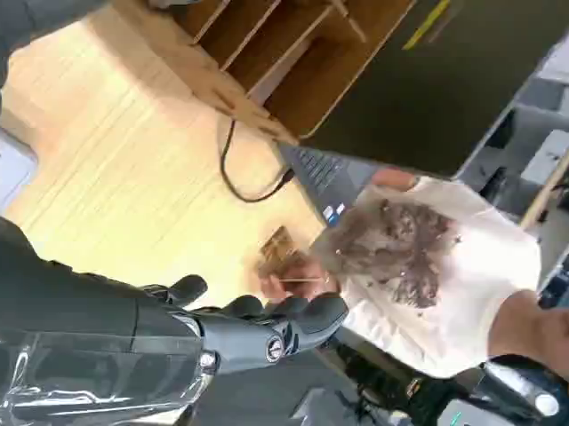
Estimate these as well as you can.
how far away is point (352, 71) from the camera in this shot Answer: 33.2 cm.
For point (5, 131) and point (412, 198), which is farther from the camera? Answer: Point (412, 198).
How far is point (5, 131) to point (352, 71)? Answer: 27.8 cm.
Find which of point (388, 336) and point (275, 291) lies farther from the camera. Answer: Point (388, 336).
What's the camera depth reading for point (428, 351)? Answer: 85.7 cm.
